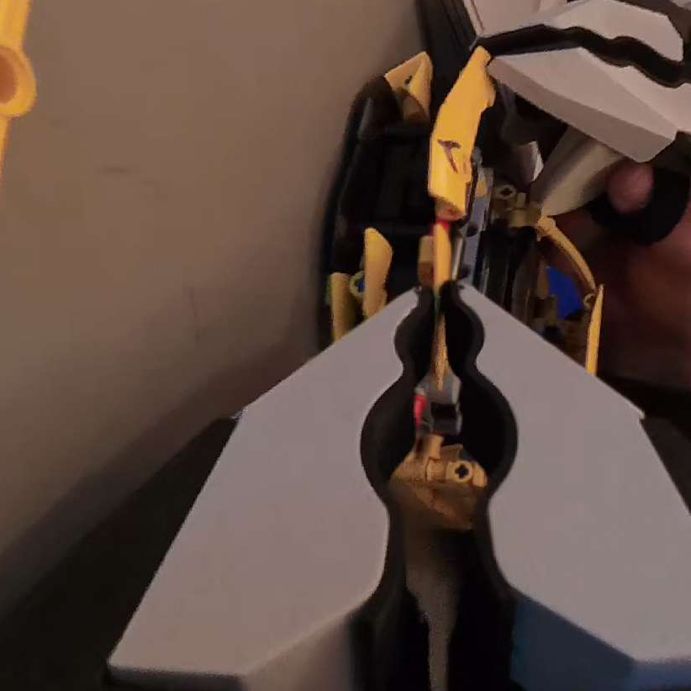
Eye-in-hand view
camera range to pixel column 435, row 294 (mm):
139
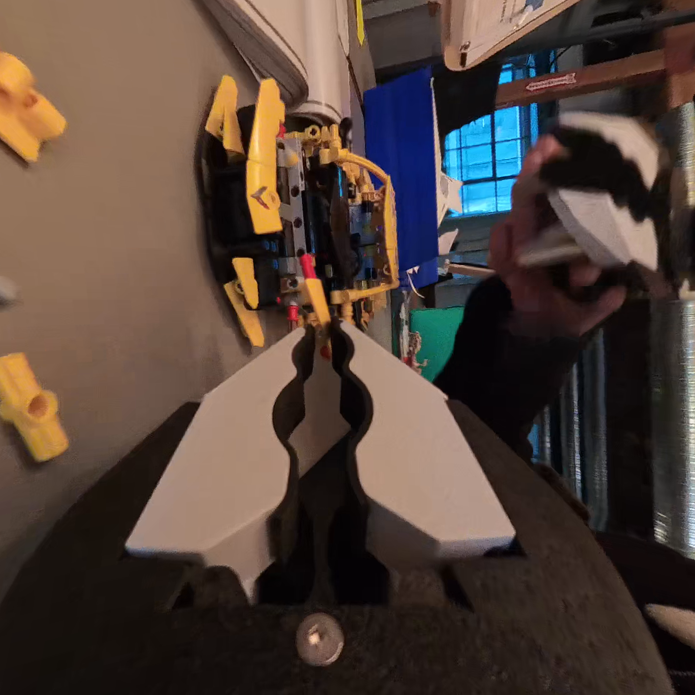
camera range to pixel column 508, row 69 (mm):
5139
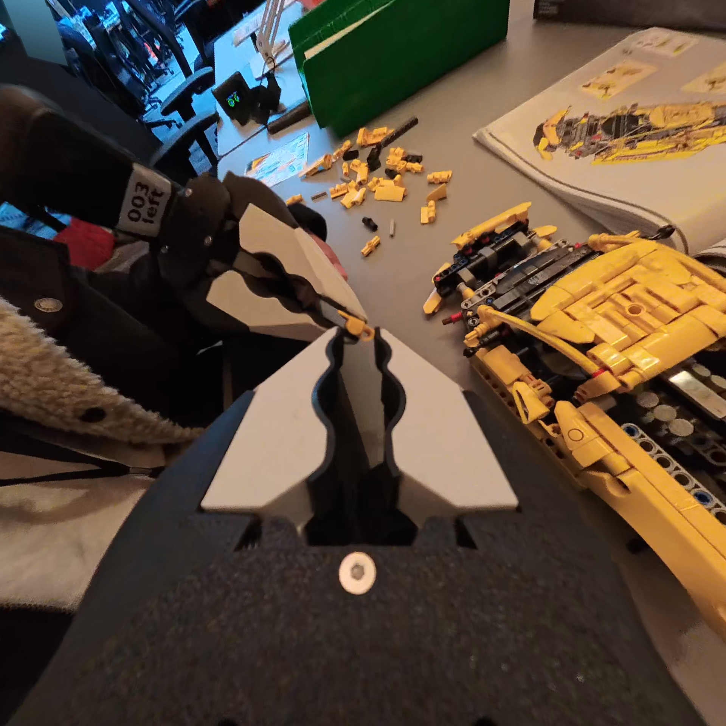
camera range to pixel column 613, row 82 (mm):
299
